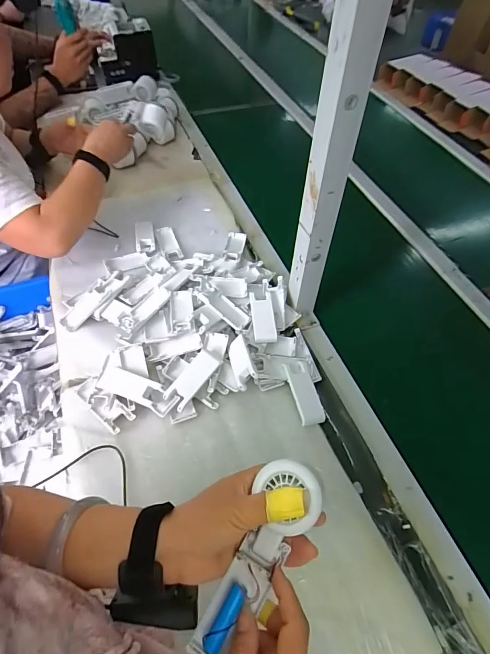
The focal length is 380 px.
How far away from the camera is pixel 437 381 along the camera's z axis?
849 mm

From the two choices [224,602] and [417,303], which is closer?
[224,602]

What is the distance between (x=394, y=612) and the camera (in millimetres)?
435

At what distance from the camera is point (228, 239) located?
2.635 ft

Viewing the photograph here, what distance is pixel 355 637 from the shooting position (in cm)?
41.9

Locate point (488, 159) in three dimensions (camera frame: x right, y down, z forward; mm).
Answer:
(695, -479, 1088)

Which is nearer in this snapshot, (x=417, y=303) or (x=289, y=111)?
(x=417, y=303)

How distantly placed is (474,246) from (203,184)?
34.12 inches

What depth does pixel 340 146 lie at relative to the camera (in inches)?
18.25

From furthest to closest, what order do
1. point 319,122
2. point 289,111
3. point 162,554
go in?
1. point 289,111
2. point 319,122
3. point 162,554

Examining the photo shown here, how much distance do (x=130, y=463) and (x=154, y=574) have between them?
26.4 centimetres

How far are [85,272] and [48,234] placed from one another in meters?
0.14

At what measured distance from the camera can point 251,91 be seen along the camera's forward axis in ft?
4.51

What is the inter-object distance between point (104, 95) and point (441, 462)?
1.30 meters

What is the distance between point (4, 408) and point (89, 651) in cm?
62.9

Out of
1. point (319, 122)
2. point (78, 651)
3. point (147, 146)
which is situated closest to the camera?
point (78, 651)

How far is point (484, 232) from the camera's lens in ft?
3.75

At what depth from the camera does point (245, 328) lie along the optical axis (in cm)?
64.1

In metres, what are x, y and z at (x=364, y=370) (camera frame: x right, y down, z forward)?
(0.272, 0.100, 0.863)

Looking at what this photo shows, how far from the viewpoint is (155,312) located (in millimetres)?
654

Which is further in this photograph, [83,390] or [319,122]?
[83,390]

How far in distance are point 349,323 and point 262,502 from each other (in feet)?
1.99

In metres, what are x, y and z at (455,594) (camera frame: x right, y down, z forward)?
(0.255, 0.324, 0.456)
